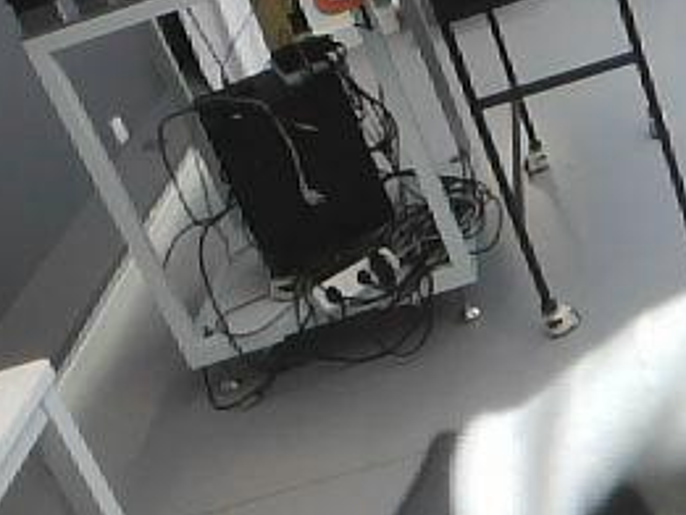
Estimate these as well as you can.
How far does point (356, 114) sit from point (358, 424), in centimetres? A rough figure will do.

76 cm

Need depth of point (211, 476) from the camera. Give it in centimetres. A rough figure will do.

312 cm

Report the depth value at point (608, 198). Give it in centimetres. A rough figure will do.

358 cm

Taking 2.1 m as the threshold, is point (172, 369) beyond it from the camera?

yep

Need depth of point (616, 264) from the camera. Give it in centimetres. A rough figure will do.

325 cm

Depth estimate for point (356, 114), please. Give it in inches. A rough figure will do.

128 in

